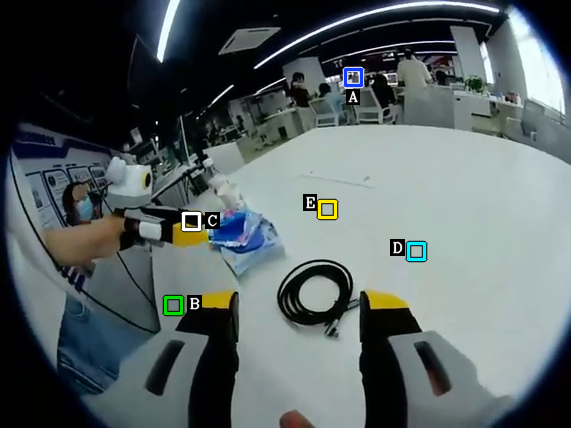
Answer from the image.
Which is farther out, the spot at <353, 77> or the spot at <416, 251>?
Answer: the spot at <353, 77>
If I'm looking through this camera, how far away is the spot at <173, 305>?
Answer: 308 mm
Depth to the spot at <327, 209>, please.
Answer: 420 mm
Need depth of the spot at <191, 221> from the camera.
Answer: 303 mm
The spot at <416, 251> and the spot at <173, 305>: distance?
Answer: 482 mm
